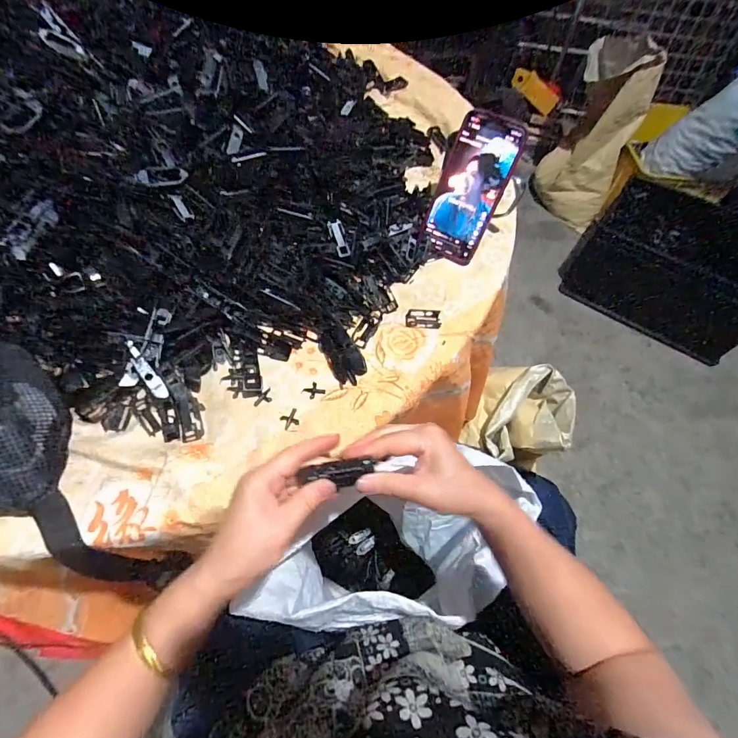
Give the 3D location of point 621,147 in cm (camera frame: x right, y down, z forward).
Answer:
(75.7, -66.6, 118.3)

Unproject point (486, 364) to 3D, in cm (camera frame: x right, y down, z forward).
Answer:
(19.0, -0.8, 64.0)

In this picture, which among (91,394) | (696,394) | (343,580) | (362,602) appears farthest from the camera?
(696,394)

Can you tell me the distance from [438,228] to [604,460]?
3.175 ft

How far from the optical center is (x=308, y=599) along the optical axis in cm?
54.4

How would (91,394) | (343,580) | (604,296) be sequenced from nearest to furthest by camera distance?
(91,394) < (343,580) < (604,296)

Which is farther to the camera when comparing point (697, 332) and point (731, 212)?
point (697, 332)

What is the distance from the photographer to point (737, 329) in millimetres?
1067

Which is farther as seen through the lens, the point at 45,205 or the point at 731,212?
the point at 731,212

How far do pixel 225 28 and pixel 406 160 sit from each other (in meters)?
0.29

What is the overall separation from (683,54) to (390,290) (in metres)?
1.57

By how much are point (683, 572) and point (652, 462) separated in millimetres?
281

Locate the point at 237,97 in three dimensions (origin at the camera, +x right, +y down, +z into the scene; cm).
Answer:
(-15.6, -32.0, 46.6)

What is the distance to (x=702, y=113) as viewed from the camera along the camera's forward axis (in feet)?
3.36

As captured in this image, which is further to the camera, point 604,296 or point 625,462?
point 604,296

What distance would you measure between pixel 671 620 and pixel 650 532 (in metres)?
0.20

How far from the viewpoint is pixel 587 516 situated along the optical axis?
1.08 m

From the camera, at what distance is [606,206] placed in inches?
51.19

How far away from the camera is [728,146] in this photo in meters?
0.95

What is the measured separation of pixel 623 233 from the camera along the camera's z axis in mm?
1301

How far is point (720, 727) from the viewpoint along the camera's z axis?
90.5 centimetres

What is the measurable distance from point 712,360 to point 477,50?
1.37 m

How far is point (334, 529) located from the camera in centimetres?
87.6
